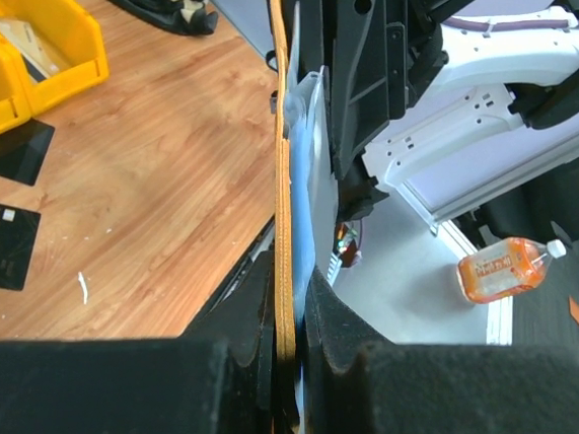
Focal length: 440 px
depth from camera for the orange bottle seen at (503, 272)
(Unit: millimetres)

839 mm

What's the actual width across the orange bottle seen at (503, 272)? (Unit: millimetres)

105 mm

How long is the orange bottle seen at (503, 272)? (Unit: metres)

0.200 m

